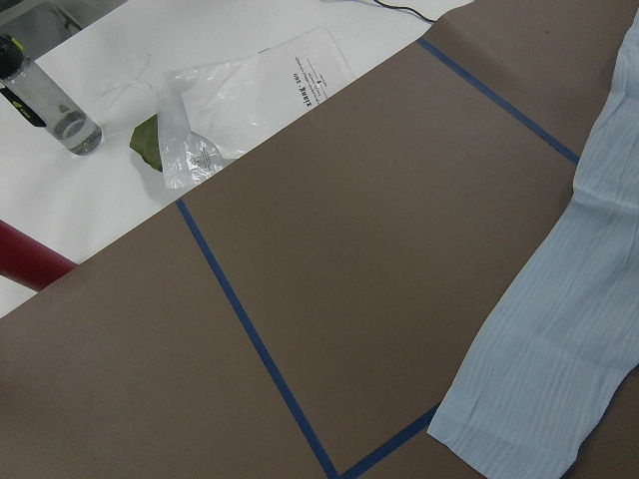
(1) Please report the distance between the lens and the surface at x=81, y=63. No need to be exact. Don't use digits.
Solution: Ninety-eight centimetres.
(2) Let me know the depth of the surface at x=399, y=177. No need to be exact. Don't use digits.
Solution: Fifty-five centimetres.
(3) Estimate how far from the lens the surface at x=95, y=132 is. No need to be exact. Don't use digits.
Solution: Eighty-five centimetres.
